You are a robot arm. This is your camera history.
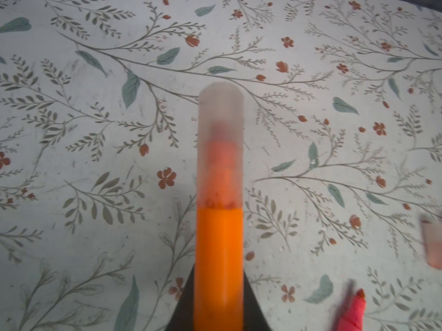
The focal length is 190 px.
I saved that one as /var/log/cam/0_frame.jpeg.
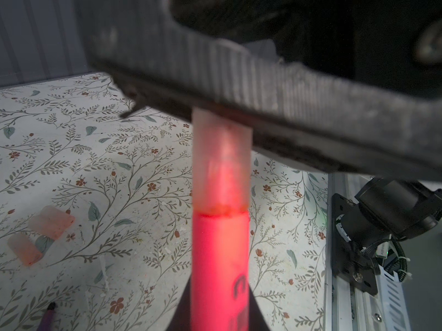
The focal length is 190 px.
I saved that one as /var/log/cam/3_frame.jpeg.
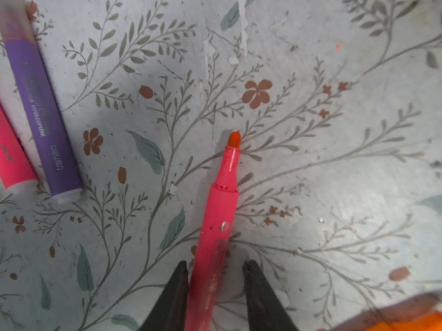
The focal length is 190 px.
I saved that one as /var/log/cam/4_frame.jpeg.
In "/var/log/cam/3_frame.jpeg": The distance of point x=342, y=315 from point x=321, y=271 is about 29 centimeters.
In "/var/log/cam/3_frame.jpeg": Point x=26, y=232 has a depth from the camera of 22 centimeters.
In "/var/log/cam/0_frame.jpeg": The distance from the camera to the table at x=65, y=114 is 16 centimeters.
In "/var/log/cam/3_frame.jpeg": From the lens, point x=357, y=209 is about 34 centimeters away.
